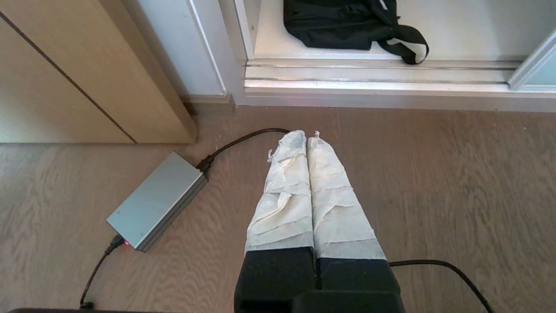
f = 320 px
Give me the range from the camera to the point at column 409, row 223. approximately 71.3 centimetres
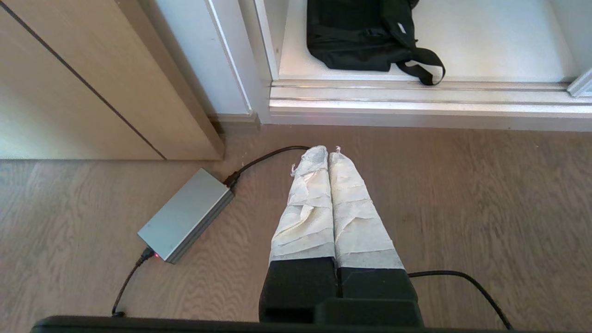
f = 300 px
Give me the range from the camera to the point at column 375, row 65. approximately 79.4 centimetres
